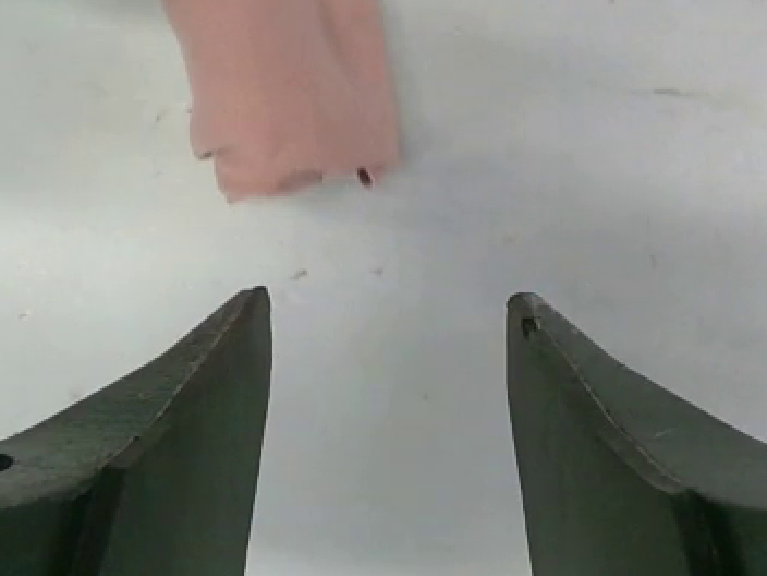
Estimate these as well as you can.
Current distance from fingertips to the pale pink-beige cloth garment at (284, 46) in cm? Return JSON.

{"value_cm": 6.5}

